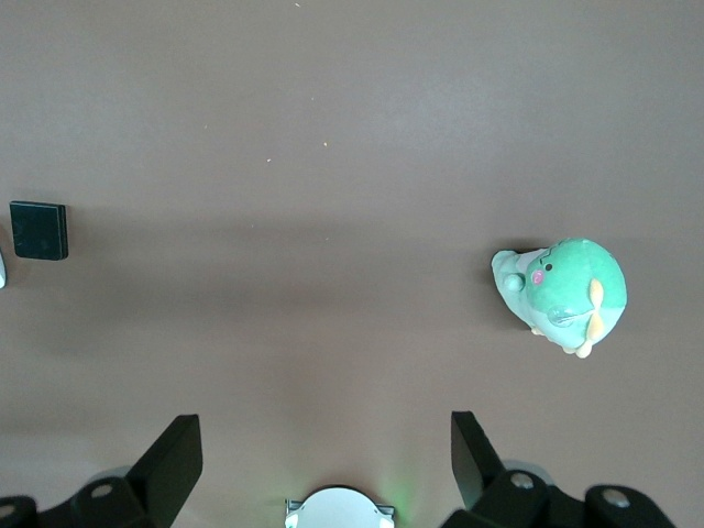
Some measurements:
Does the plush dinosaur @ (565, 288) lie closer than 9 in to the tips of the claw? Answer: No.
